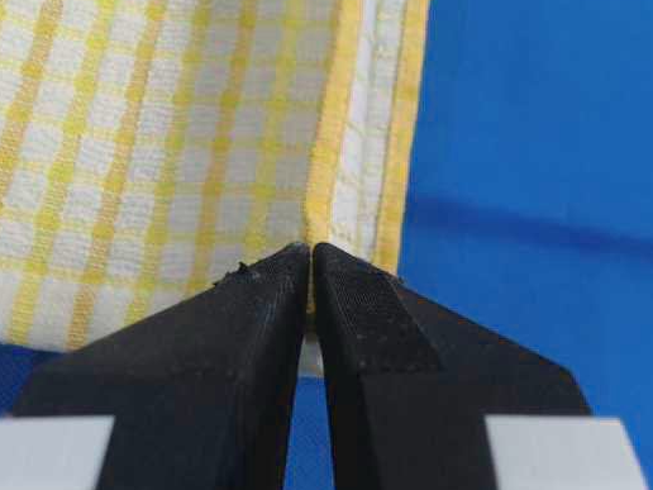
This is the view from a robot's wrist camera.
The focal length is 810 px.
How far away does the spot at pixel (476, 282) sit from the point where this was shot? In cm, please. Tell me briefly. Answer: The distance between the lens and the spot at pixel (476, 282) is 24.1cm.
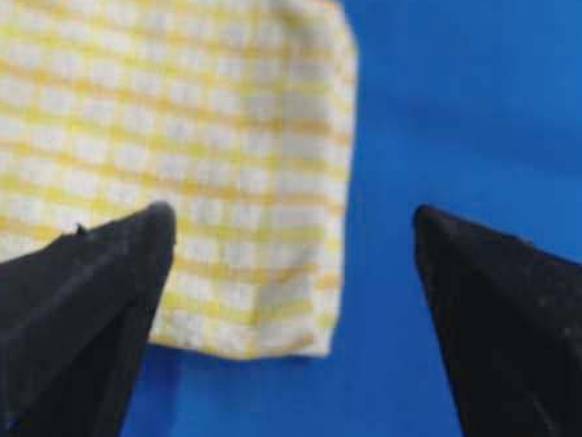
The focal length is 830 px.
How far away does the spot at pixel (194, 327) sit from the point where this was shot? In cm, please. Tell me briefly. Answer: The distance between the lens and the spot at pixel (194, 327) is 25.6cm.
